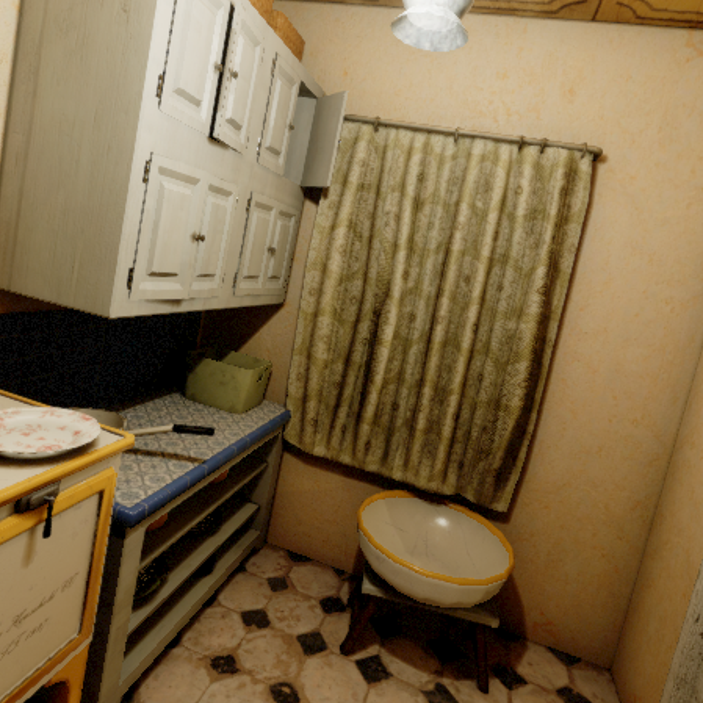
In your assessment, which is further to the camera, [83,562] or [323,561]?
[323,561]

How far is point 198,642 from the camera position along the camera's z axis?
2.16 meters

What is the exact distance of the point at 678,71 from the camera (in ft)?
6.91

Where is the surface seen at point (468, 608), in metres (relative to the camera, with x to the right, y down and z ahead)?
(0.49, 1.05, 2.18)

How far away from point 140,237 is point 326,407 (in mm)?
1440

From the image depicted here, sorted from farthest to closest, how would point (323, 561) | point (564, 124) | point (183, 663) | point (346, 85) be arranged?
1. point (323, 561)
2. point (346, 85)
3. point (564, 124)
4. point (183, 663)

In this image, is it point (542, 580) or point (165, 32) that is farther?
point (542, 580)

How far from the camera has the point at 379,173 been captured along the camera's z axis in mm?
2429

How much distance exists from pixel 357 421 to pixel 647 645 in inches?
59.9

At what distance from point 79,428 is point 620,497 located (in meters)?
2.30

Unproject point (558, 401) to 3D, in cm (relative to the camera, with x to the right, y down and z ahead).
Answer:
(98, 23, 243)

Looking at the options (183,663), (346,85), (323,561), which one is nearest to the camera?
(183,663)

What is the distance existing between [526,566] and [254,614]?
4.35 feet

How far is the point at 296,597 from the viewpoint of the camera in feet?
8.36

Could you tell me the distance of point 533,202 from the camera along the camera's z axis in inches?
87.3

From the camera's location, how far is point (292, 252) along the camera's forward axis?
2.61 m

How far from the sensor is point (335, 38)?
8.07 ft

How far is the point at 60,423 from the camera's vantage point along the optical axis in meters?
1.38

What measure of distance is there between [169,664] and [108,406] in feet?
3.45

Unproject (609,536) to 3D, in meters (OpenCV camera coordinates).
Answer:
(1.21, 0.86, 2.45)

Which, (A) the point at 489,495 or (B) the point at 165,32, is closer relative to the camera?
(B) the point at 165,32

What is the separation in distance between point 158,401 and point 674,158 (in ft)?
8.52

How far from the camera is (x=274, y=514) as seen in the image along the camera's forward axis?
9.51 feet
